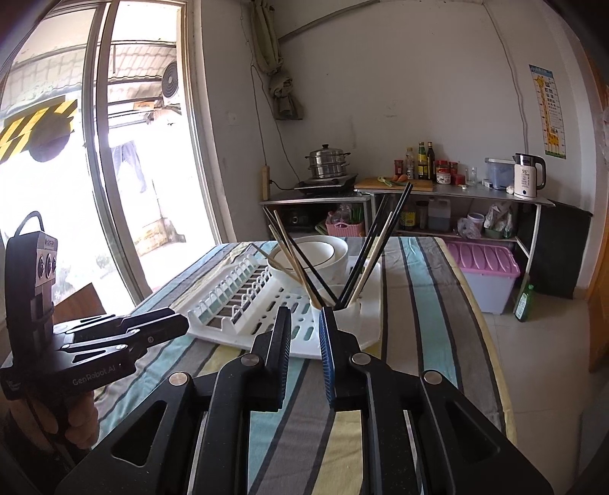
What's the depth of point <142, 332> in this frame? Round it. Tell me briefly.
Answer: The camera is separated from point <142, 332> by 5 in.
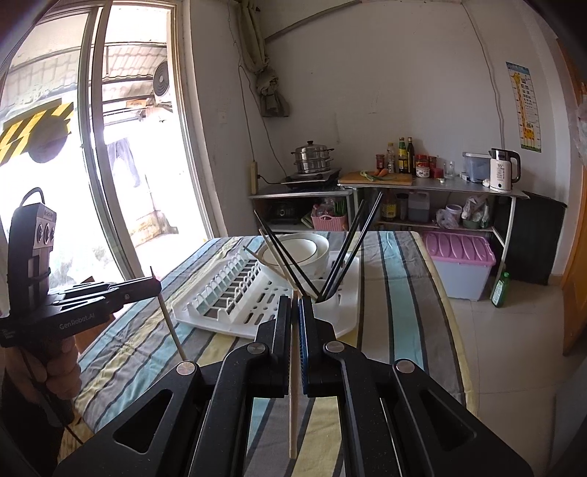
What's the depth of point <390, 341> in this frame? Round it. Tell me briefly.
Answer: The camera is separated from point <390, 341> by 12 in.
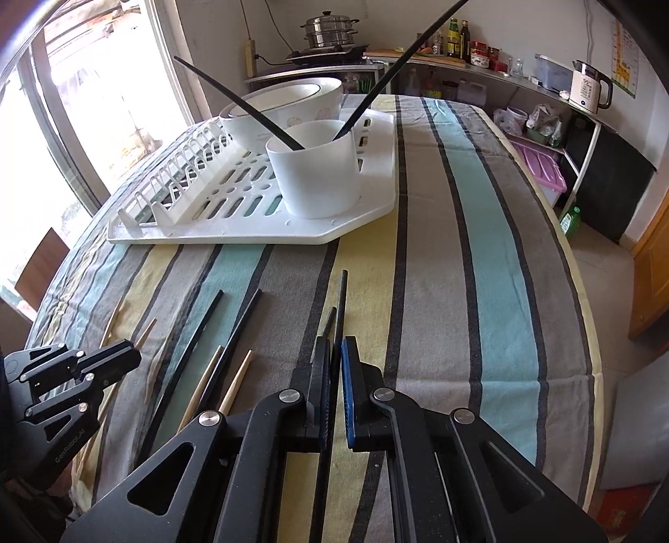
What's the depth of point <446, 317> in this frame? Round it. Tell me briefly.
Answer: The camera is separated from point <446, 317> by 6 in.
